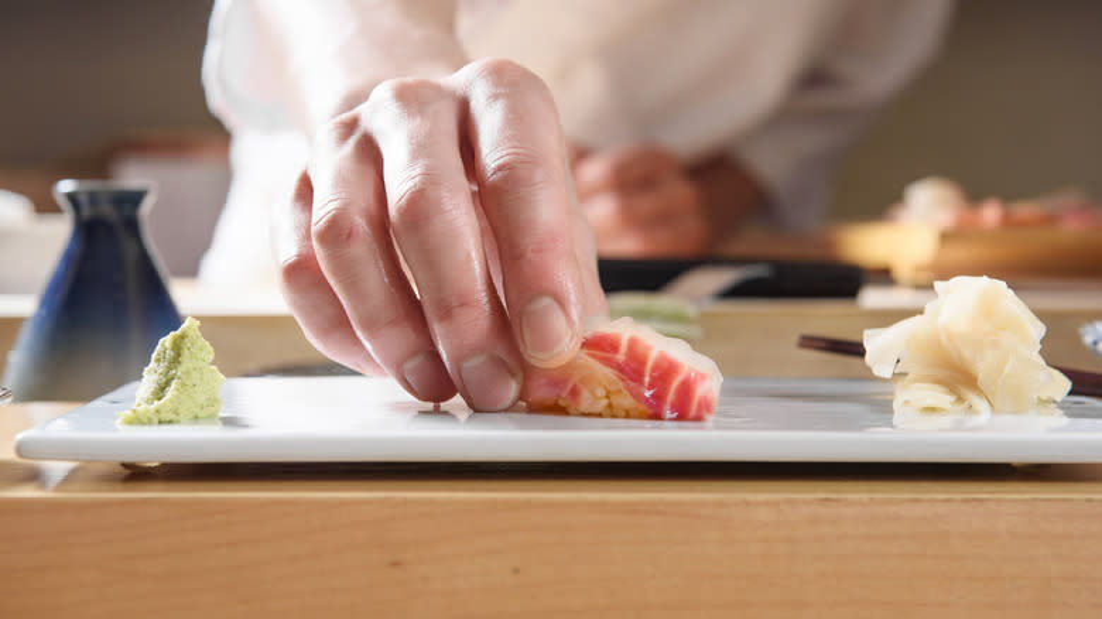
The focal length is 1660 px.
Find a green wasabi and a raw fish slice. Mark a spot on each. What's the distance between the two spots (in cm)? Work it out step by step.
Green wasabi: pixel (177, 380), depth ≈ 42.2 cm
Raw fish slice: pixel (627, 378), depth ≈ 44.0 cm
Gap across the image ≈ 11.5 cm
Depth gap = 44.0 - 42.2 = 1.8 cm
Total distance = sqrt(gap across the image^2 + depth gap^2) = sqrt(11.5^2 + 1.8^2) = 11.6 cm
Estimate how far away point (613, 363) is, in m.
0.444
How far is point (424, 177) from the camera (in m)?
0.460
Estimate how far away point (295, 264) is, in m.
0.488
